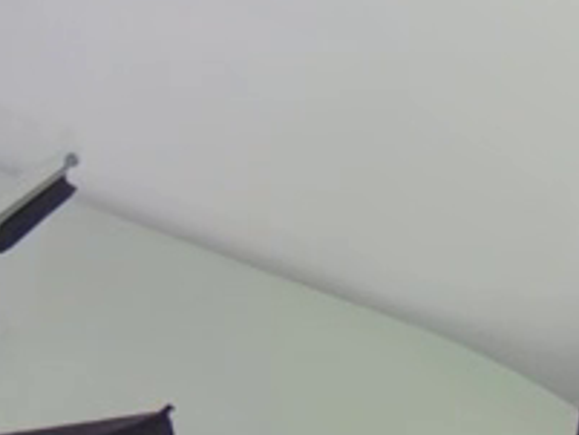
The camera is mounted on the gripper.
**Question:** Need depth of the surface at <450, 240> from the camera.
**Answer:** The camera is 28.1 inches from the surface at <450, 240>.

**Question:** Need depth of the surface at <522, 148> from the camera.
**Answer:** The camera is 26.2 inches from the surface at <522, 148>.

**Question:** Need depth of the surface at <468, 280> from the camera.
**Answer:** The camera is 28.7 inches from the surface at <468, 280>.

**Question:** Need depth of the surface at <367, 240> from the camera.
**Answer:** The camera is 28.7 inches from the surface at <367, 240>.

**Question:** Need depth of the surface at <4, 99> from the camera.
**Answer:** The camera is 28.9 inches from the surface at <4, 99>.

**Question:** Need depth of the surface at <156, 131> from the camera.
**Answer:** The camera is 28.3 inches from the surface at <156, 131>.

